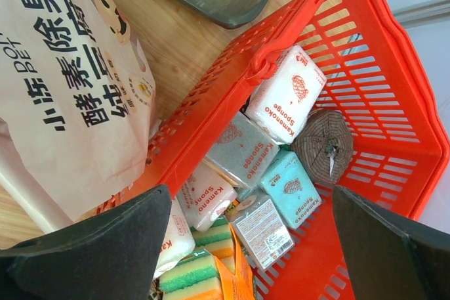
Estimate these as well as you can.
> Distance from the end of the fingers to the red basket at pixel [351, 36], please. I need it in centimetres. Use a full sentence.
The separation between the fingertips and the red basket measures 26.2 cm.
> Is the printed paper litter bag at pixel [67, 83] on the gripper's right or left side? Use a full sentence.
With the gripper as reference, the printed paper litter bag sits to the left.
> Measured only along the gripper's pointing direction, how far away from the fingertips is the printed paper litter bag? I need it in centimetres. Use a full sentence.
The axial distance from the jaws to the printed paper litter bag is 6.9 cm.
